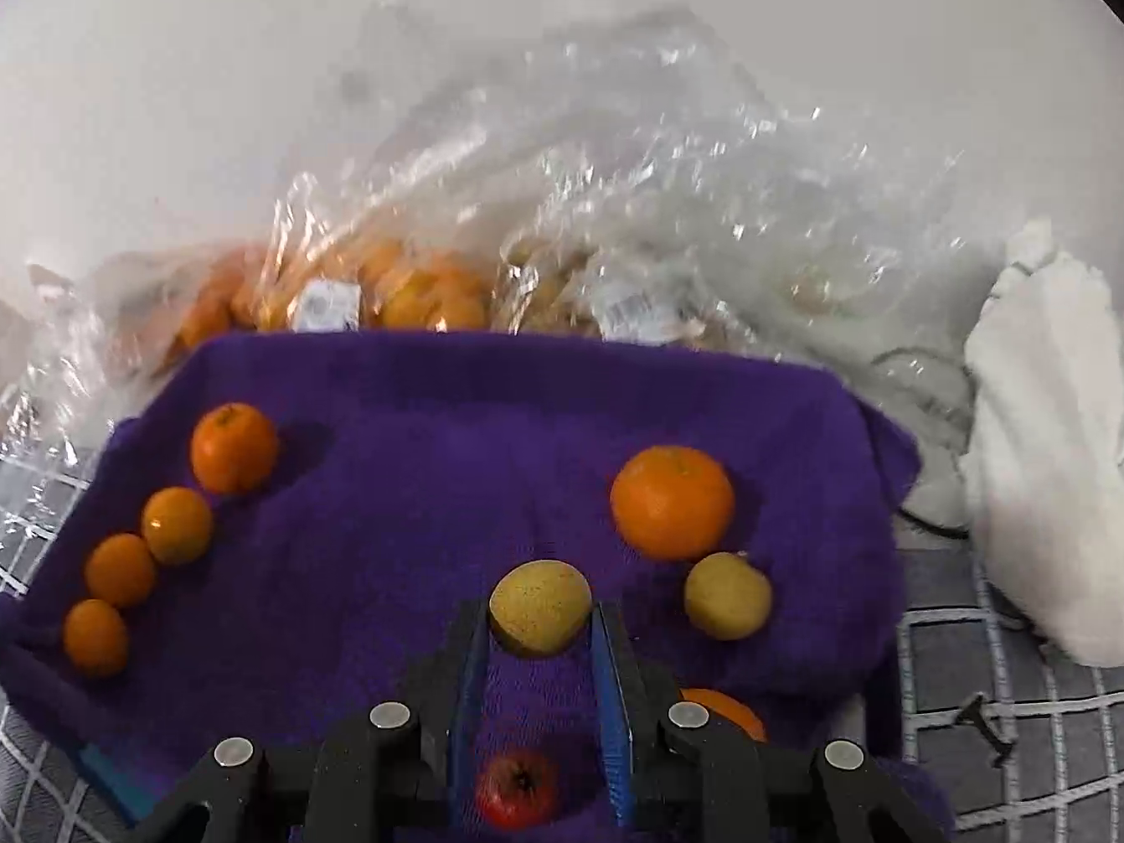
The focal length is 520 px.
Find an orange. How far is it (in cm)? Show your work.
Location: (670, 495)
Opposite edges: (610, 503), (734, 503)
Apparent size = 734 − 610 = 124 px
Actual size ≈ 4.1 cm
Distance from the camera = focal length × actual size ÷ apparent size = 520 × 4.1 ÷ 124 = 17.2 cm
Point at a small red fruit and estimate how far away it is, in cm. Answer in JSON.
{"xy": [517, 787], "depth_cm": 11.5}
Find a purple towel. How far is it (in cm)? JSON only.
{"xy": [437, 462], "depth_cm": 21.3}
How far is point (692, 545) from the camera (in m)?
0.159
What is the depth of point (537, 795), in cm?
11.4
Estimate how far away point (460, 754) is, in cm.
7.3
